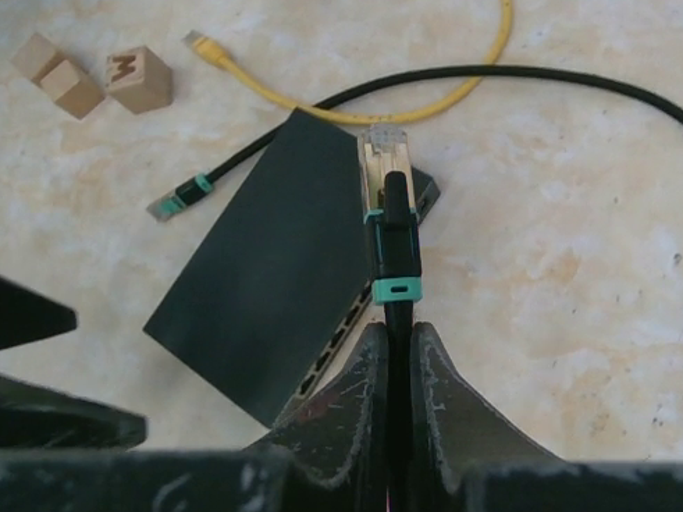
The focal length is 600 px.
Okay, point x=214, y=415 versus point x=616, y=291: which one's closer to the camera? -> point x=616, y=291
Which one is farther, camera-wise: point x=213, y=354 or point x=3, y=235? -> point x=3, y=235
Depth of point x=210, y=423 from the viewer? Report lengths in inches. -> 14.0 in
